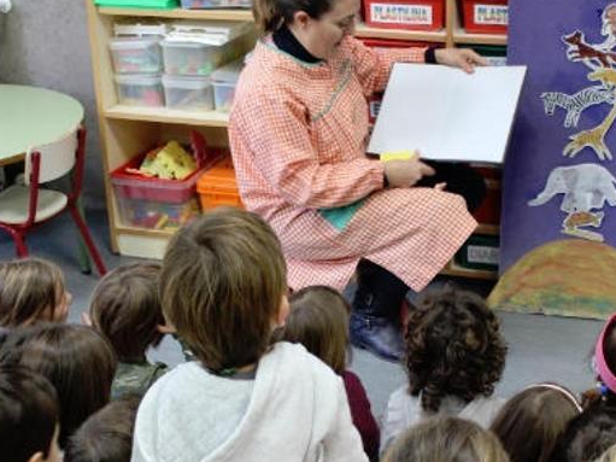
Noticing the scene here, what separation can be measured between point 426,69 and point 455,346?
124 cm

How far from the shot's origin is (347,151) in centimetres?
305

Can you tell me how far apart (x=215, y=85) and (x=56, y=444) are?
216 cm

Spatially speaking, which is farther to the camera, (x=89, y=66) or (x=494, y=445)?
(x=89, y=66)

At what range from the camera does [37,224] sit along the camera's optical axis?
11.7ft

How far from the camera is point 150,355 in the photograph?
329 centimetres

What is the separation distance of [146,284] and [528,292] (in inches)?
59.7

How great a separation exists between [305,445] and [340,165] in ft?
4.93

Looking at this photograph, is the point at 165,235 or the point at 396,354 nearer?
the point at 396,354

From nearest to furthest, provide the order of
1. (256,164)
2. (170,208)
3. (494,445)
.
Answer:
(494,445), (256,164), (170,208)

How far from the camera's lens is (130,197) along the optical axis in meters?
3.88

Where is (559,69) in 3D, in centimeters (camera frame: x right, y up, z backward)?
(70, 45, -308)

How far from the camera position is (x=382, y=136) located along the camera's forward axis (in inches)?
120

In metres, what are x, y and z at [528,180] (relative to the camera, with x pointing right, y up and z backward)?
(0.65, 0.15, -3.24)

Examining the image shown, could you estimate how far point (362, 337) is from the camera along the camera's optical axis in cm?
325

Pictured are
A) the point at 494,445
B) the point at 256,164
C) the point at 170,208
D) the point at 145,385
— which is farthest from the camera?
the point at 170,208

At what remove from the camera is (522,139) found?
3.20 meters

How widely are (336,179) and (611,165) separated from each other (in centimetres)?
81

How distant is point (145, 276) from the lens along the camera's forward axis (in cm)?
223

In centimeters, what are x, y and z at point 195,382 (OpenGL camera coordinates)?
(-16, -22, -157)

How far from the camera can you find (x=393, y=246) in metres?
3.04

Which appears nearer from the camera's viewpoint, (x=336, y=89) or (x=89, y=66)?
(x=336, y=89)

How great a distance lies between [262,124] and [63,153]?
0.85 m
